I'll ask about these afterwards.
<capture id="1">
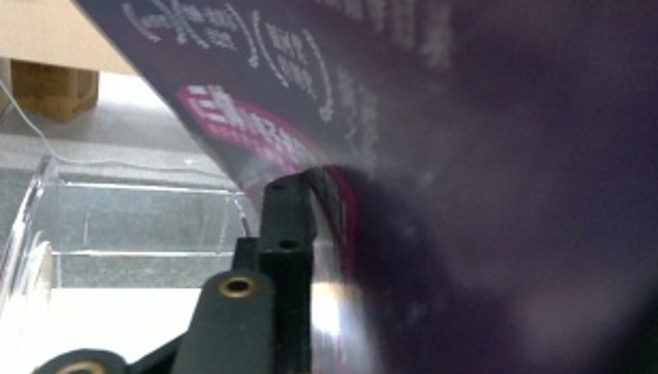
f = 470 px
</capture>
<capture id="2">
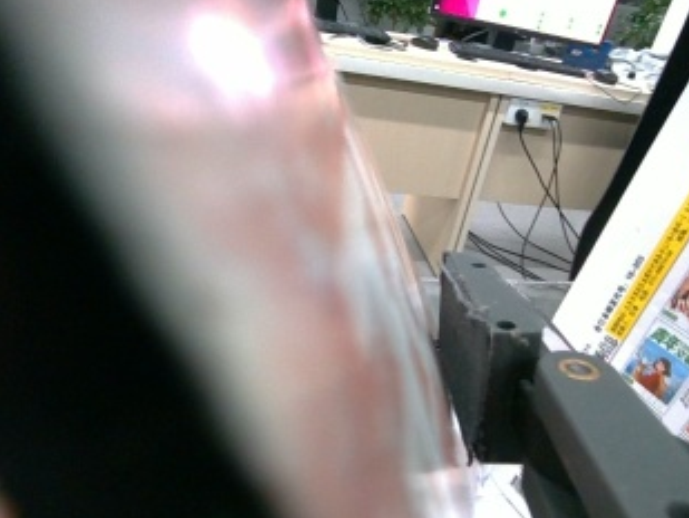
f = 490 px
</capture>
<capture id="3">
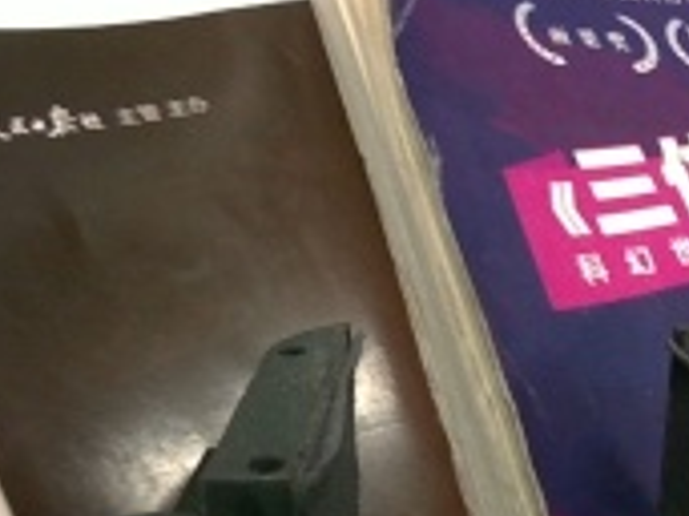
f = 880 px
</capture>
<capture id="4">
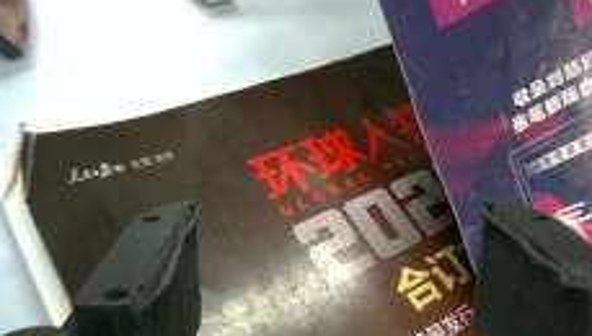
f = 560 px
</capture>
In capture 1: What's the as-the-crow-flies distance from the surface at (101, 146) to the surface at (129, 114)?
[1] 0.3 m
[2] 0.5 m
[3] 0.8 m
[1] 0.3 m
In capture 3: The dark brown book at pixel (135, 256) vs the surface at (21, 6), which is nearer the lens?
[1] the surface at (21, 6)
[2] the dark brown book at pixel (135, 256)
[2] the dark brown book at pixel (135, 256)
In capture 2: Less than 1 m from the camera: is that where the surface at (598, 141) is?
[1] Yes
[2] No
[2] No
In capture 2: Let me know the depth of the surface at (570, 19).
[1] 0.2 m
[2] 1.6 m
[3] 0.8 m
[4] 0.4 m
[2] 1.6 m
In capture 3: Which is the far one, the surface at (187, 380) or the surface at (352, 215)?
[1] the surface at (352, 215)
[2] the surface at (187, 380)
[1] the surface at (352, 215)
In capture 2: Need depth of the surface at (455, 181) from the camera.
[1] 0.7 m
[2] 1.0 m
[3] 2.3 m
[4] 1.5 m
[4] 1.5 m
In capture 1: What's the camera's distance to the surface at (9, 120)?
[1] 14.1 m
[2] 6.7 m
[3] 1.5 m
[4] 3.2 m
[3] 1.5 m
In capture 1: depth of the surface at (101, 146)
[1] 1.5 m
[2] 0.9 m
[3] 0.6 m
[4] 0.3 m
[1] 1.5 m
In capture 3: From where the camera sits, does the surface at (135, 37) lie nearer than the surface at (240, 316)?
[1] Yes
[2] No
[2] No
